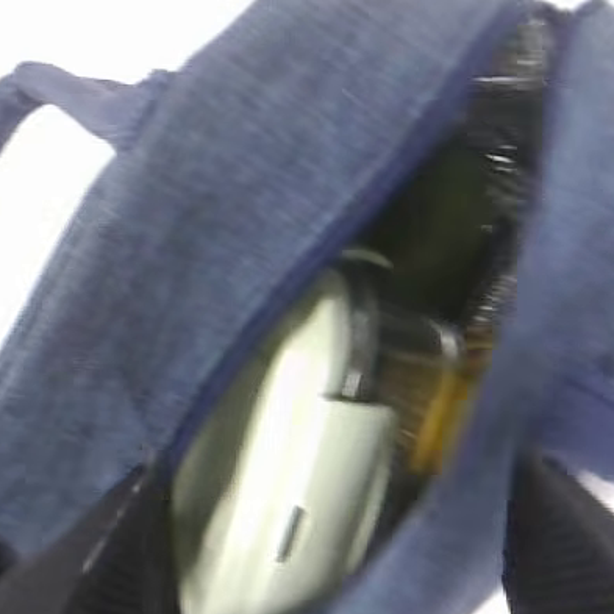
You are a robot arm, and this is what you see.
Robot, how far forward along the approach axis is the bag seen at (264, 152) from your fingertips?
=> Roughly 69 mm
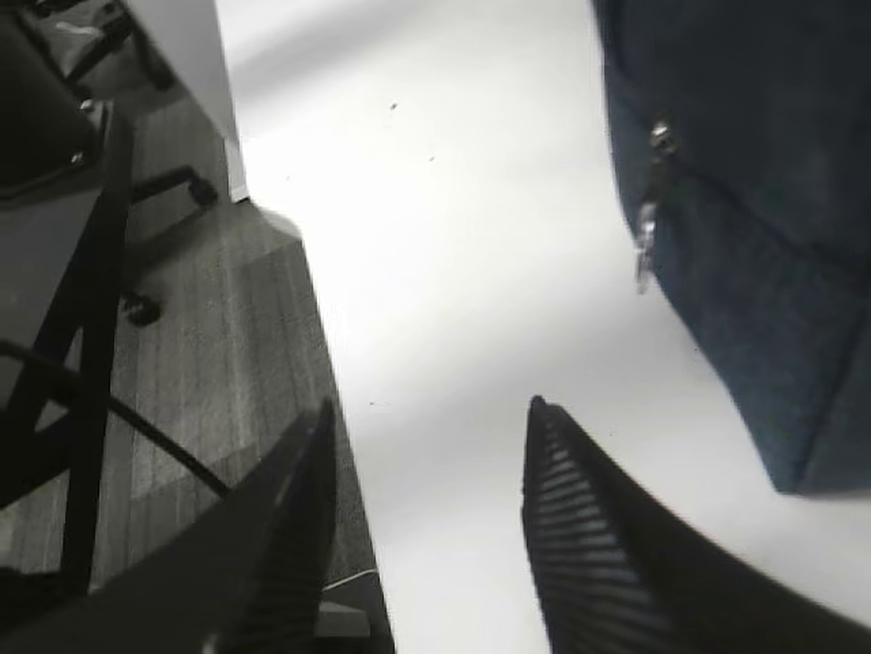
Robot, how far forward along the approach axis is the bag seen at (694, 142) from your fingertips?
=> Roughly 53 mm
